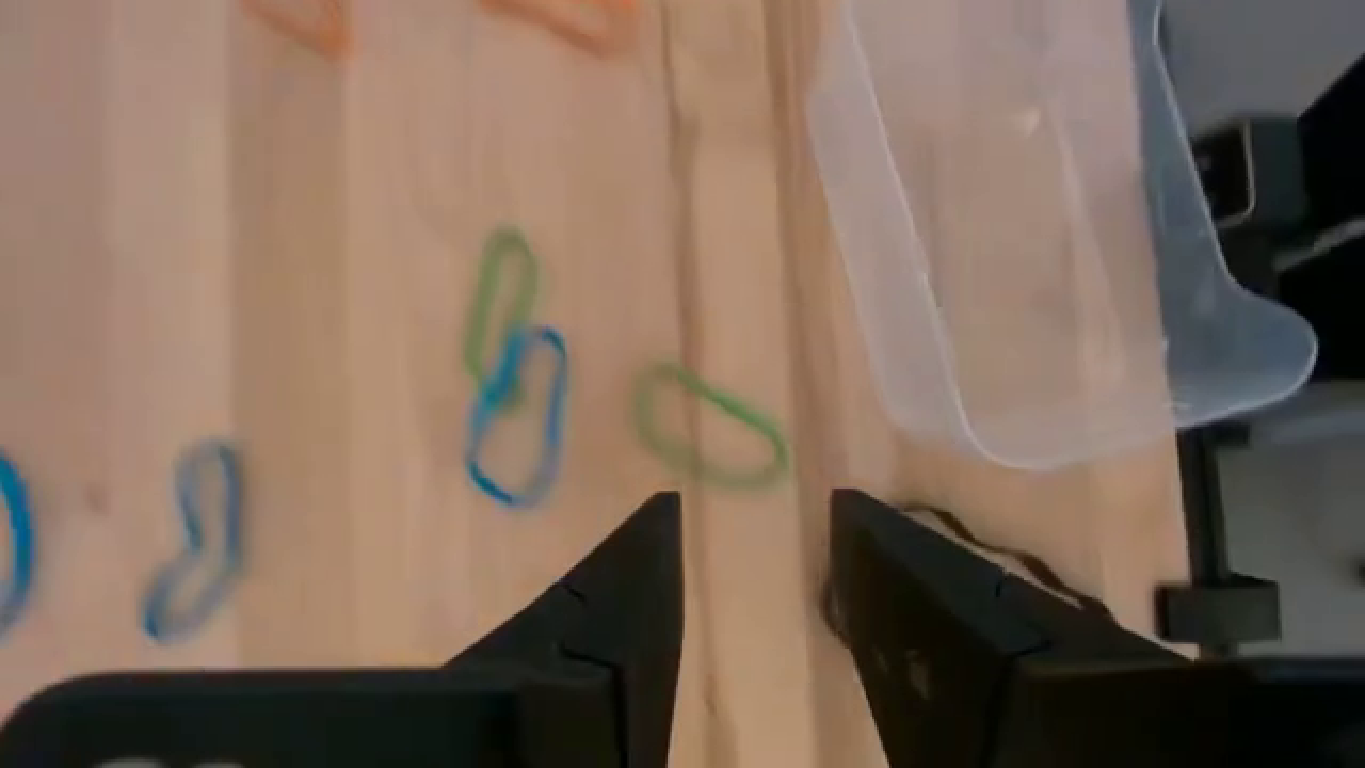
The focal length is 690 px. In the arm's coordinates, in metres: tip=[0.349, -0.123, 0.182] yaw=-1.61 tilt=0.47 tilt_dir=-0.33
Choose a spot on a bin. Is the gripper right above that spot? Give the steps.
Bin: at (1024, 214)
Where the gripper would land: (654, 478)
Gap right in the picture ≈ 0.171 m
Gap up in the picture ≈ 0.119 m
Picture right, in the arm's axes = (cos(yaw), sin(yaw)) = (cos(-1.61), sin(-1.61)) = (-0.039, -0.999)
Picture up, in the arm's axes = (-sin(yaw), cos(yaw)) = (0.999, -0.039)
Move = gap right × picture right + gap up × picture up = 0.171 × (-0.039, -0.999) + 0.119 × (0.999, -0.039) = (0.112, -0.175) m
New position = tip + move = (0.349, -0.123) + (0.112, -0.175) = (0.461, -0.298) m
Length of the move = √(0.112² + (-0.175)²) = 0.208 m
Lined up (within 0.02 m)? 0.208 ≥ 0.02, so no
